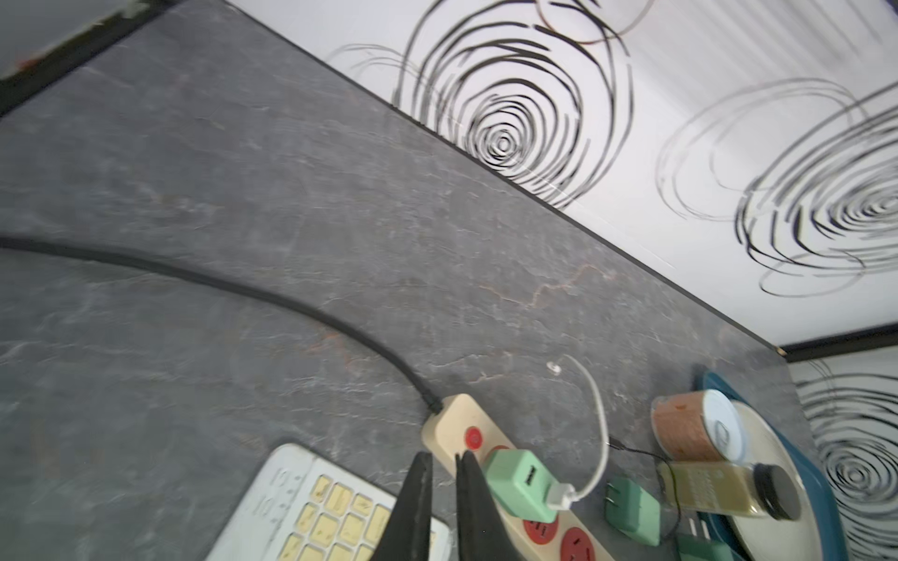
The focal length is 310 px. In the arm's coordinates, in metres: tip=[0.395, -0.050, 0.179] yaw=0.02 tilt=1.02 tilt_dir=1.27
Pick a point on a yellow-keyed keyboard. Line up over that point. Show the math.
Yellow-keyed keyboard: at (310, 509)
Where the gripper would land: (341, 457)
Error right in the picture: about -0.017 m
Error up in the picture: about -0.029 m
Picture right, in the arm's axes = (cos(yaw), sin(yaw)) = (cos(0.02), sin(0.02)) = (1.000, 0.020)
Picture up, in the arm's axes = (-sin(yaw), cos(yaw)) = (-0.020, 1.000)
Move = error right * picture right + error up * picture up = -0.017 * (1.000, 0.020) + (-0.029) * (-0.020, 1.000) = (-0.016, -0.029) m
Goal = tip + move = (0.395, -0.050) + (-0.016, -0.029) = (0.379, -0.079) m
Distance to move = sqrt((-0.016)^2 + (-0.029)^2) = 0.033 m
Already lined up (within 0.02 m)? 0.033 >= 0.02, so no
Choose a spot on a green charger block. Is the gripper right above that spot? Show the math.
Green charger block: at (631, 507)
Where the gripper would land: (341, 457)
Error right in the picture: about 0.273 m
Error up in the picture: about -0.042 m
Picture right, in the arm's axes = (cos(yaw), sin(yaw)) = (cos(0.02), sin(0.02)) = (1.000, 0.020)
Picture up, in the arm's axes = (-sin(yaw), cos(yaw)) = (-0.020, 1.000)
Move = error right * picture right + error up * picture up = 0.273 * (1.000, 0.020) + (-0.042) * (-0.020, 1.000) = (0.274, -0.037) m
Goal = tip + move = (0.395, -0.050) + (0.274, -0.037) = (0.669, -0.087) m
Distance to move = sqrt(0.274^2 + (-0.037)^2) = 0.276 m
Lined up (within 0.02 m)? 0.276 >= 0.02, so no
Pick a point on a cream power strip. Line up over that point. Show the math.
Cream power strip: at (463, 429)
Where the gripper would land: (341, 457)
Error right in the picture: about 0.087 m
Error up in the picture: about 0.018 m
Picture right, in the arm's axes = (cos(yaw), sin(yaw)) = (cos(0.02), sin(0.02)) = (1.000, 0.020)
Picture up, in the arm's axes = (-sin(yaw), cos(yaw)) = (-0.020, 1.000)
Move = error right * picture right + error up * picture up = 0.087 * (1.000, 0.020) + 0.018 * (-0.020, 1.000) = (0.087, 0.020) m
Goal = tip + move = (0.395, -0.050) + (0.087, 0.020) = (0.482, -0.030) m
Distance to move = sqrt(0.087^2 + 0.020^2) = 0.089 m
Already lined up (within 0.02 m)? 0.089 >= 0.02, so no
